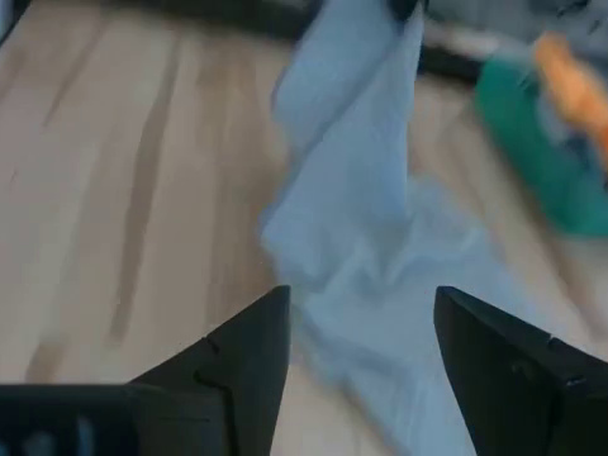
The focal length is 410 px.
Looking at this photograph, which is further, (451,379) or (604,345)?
(604,345)

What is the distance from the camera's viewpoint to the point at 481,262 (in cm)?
34.5

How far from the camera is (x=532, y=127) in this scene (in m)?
0.428

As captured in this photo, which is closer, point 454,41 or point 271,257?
point 271,257

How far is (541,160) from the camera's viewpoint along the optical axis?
41.9 centimetres

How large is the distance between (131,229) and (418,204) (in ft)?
0.775

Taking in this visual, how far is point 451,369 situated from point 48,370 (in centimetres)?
21.5

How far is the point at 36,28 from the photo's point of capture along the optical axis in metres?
0.393

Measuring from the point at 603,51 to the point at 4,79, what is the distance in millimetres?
4340

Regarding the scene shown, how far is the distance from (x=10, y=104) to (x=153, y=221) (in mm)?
155

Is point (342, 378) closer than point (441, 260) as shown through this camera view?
Yes

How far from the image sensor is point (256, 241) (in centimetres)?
30.5

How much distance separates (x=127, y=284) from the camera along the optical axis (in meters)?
0.260

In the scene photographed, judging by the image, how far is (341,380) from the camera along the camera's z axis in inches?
10.06

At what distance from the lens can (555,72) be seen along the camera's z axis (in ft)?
1.342

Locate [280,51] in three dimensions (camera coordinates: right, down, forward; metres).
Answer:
(-0.027, -0.208, 0.484)

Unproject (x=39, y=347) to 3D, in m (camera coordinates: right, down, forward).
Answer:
(-0.141, 0.064, 0.226)
